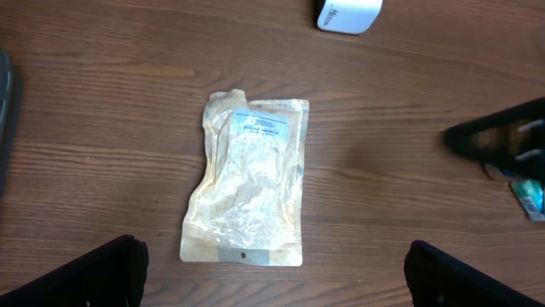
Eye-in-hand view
**Shove the white barcode scanner toward the pale pouch: does it go left or right in this picture? Answer in JSON.**
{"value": "left"}

**Suppose a tracker confused the two and placed the pale pouch at the white barcode scanner's location. In the image, is its error toward the right or left? Answer in JSON.**
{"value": "right"}

**If you swept your eyes down from the top edge of the picture, which of the white barcode scanner or the pale pouch would you come to first? Answer in JSON.**
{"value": "the white barcode scanner"}

**If you convert top-origin pixel y to y-up coordinates using y' = height - y, which has the smaller y', the pale pouch or the white barcode scanner? Answer in JSON.**
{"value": "the pale pouch"}

